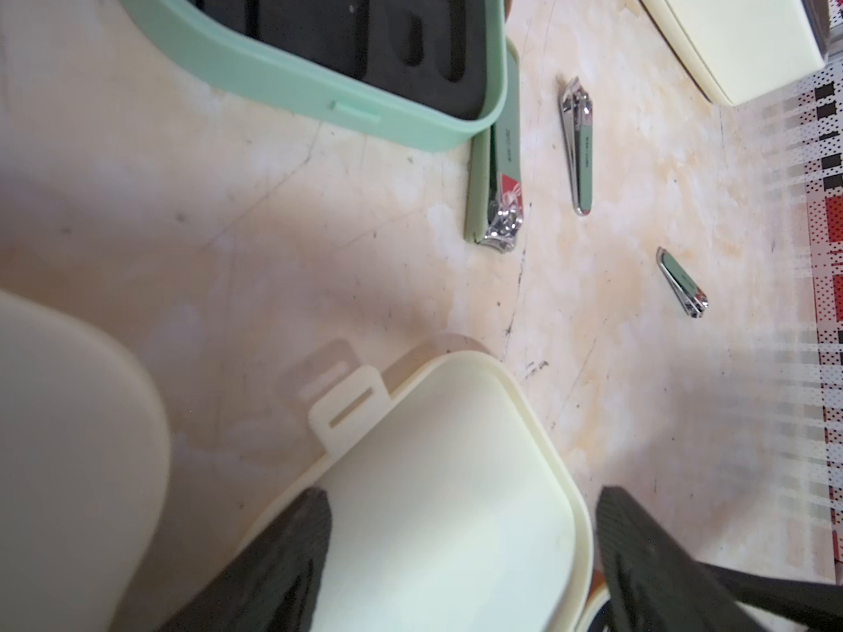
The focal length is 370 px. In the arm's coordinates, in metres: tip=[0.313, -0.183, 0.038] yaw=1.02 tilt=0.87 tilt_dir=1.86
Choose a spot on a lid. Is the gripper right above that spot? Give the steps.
Lid: at (464, 547)
Going straight down, the gripper lands at: (409, 482)
Error right in the picture ≈ 0.022 m
Error up in the picture ≈ -0.024 m
Picture right, in the arm's axes = (cos(yaw), sin(yaw)) = (cos(1.02), sin(1.02)) = (0.523, 0.852)
Picture up, in the arm's axes = (-sin(yaw), cos(yaw)) = (-0.852, 0.523)
Move = error right × picture right + error up × picture up = 0.022 × (0.523, 0.852) + (-0.024) × (-0.852, 0.523) = (0.032, 0.006) m
Goal = tip + move = (0.313, -0.183) + (0.032, 0.006) = (0.345, -0.177) m
Distance to move = √(0.032² + 0.006²) = 0.033 m
Lined up (within 0.02 m)? 0.033 ≥ 0.02, so no
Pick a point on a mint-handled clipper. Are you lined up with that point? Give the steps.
Mint-handled clipper: at (574, 102)
Going straight down, the gripper lands at: (409, 482)
Error right in the picture ≈ 0.081 m
Error up in the picture ≈ 0.146 m
Picture right, in the arm's axes = (cos(yaw), sin(yaw)) = (cos(1.02), sin(1.02)) = (0.523, 0.852)
Picture up, in the arm's axes = (-sin(yaw), cos(yaw)) = (-0.852, 0.523)
Move = error right × picture right + error up × picture up = 0.081 × (0.523, 0.852) + 0.146 × (-0.852, 0.523) = (-0.082, 0.145) m
Goal = tip + move = (0.313, -0.183) + (-0.082, 0.145) = (0.231, -0.038) m
Distance to move = √((-0.082)² + 0.145²) = 0.167 m
Lined up (within 0.02 m)? 0.167 ≥ 0.02, so no
